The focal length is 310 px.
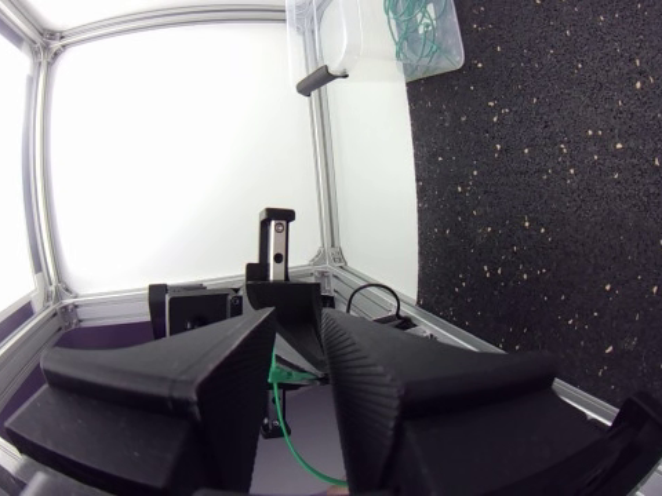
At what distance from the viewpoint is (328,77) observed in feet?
0.930

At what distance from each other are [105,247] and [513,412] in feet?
2.758

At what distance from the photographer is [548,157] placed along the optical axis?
24.7 centimetres

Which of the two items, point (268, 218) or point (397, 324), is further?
point (397, 324)

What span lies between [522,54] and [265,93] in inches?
25.30

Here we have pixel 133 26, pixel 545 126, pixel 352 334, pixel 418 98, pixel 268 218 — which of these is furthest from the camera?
pixel 133 26

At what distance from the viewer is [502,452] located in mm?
33

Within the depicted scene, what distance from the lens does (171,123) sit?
25.58 inches

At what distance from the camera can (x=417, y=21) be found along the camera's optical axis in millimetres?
268

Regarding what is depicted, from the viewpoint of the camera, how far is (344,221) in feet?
2.569

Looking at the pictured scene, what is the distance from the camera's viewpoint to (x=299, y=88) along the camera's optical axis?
13.80 inches

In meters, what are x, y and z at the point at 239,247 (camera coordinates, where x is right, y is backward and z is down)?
(-0.231, -0.770, -0.001)

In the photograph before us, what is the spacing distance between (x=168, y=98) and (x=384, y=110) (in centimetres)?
51.9

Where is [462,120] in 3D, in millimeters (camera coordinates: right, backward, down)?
(168, -346, -156)

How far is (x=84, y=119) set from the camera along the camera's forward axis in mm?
555

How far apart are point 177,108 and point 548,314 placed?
826mm

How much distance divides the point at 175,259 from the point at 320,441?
1261mm

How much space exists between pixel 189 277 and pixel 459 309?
628 mm

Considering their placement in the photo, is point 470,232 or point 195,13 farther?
point 195,13

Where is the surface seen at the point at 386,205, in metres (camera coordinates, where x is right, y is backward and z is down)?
(0.106, -0.582, -0.078)

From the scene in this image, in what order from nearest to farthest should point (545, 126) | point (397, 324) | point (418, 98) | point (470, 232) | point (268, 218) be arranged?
point (268, 218) < point (545, 126) < point (470, 232) < point (418, 98) < point (397, 324)

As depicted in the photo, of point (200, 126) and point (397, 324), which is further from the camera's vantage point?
point (200, 126)

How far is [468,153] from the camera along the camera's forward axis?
35.2 centimetres
